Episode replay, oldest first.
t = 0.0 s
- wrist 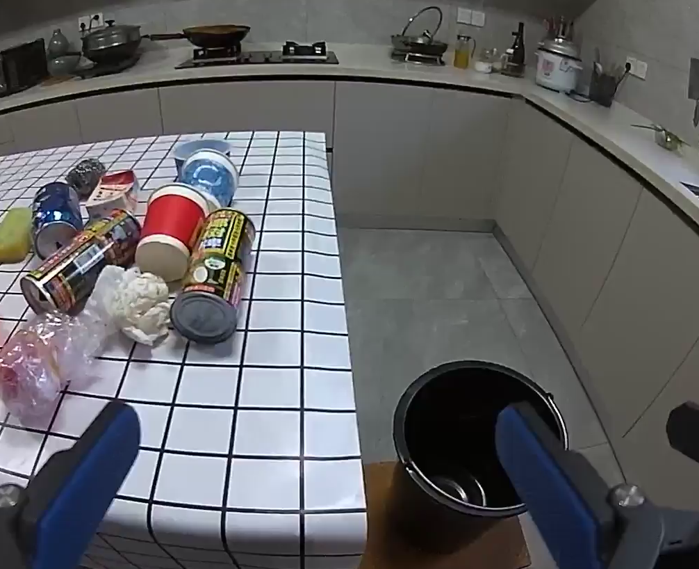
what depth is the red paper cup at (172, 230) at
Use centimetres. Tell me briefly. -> The camera is 36.2 centimetres from the red paper cup at (172, 230).
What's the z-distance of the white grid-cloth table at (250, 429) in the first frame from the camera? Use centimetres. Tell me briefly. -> The camera is 25.6 centimetres from the white grid-cloth table at (250, 429) in the first frame.
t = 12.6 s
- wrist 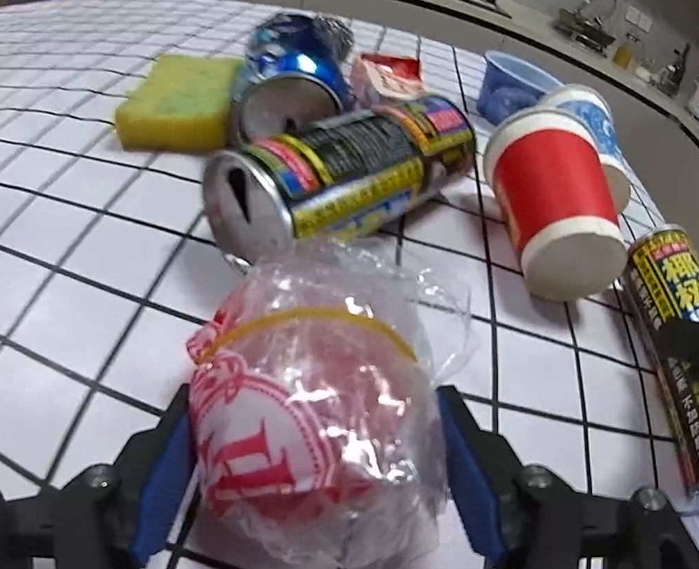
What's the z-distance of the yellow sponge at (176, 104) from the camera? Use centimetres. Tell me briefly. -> Maybe 21.2 centimetres.
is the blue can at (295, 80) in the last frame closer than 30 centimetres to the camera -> Yes
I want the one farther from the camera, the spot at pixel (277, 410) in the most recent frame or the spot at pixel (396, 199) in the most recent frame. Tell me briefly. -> That would be the spot at pixel (396, 199) in the most recent frame.
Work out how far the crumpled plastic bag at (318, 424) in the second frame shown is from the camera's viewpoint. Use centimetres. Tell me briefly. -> Depth: 8.5 centimetres.
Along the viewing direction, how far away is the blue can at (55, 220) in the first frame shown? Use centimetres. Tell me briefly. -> Estimated at 36.4 centimetres.
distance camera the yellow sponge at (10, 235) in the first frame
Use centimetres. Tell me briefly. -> About 38.9 centimetres.
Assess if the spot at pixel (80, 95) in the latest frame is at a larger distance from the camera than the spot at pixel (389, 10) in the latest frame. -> No
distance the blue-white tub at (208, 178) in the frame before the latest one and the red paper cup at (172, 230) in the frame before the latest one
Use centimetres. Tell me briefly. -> Estimated: 10.3 centimetres.
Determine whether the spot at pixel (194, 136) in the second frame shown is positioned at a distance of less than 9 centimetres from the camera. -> No
